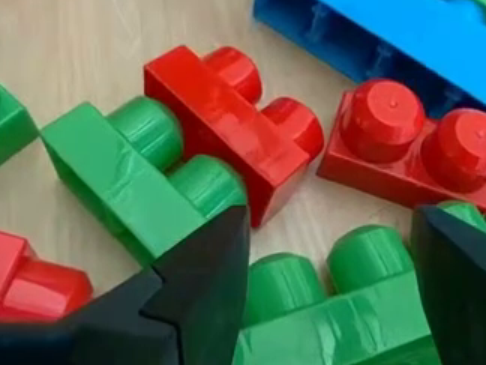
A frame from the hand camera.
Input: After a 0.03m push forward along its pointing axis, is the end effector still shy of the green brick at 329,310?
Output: No.
